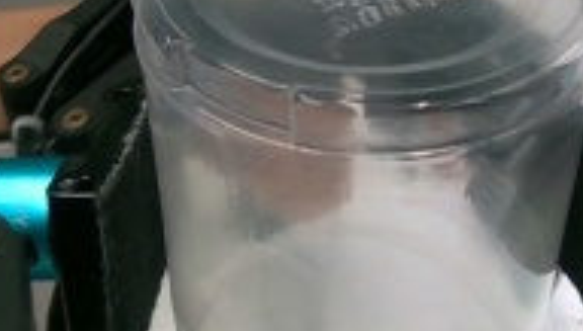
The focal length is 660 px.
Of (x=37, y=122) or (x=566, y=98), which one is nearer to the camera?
(x=566, y=98)

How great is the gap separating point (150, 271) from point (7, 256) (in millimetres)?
27

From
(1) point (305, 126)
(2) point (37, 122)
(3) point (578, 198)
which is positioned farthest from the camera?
(2) point (37, 122)

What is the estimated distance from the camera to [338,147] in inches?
2.69

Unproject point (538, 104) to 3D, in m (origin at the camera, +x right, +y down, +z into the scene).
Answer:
(0.027, -0.007, 0.071)

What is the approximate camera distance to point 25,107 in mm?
144

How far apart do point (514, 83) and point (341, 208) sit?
0.023 m

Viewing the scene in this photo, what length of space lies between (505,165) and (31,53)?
0.114 metres

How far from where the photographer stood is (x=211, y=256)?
0.279 feet

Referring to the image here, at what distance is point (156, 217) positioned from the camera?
3.60 inches

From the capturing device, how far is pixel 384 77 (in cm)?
6.9

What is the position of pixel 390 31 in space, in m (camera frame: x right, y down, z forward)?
(0.011, -0.015, 0.074)

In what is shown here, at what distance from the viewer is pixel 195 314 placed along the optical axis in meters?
0.094

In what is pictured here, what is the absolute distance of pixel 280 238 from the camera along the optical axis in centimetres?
7.8

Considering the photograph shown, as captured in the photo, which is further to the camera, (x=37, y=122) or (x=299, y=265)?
(x=37, y=122)

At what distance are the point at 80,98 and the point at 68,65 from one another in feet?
0.038

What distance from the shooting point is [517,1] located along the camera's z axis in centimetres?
7.8

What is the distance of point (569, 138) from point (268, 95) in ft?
0.123

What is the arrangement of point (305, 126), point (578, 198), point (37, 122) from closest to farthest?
1. point (305, 126)
2. point (578, 198)
3. point (37, 122)

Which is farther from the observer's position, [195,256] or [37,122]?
[37,122]

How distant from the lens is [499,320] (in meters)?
0.089

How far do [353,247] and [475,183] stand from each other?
0.60 inches

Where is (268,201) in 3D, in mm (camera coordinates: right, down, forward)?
(-3, 4, 75)
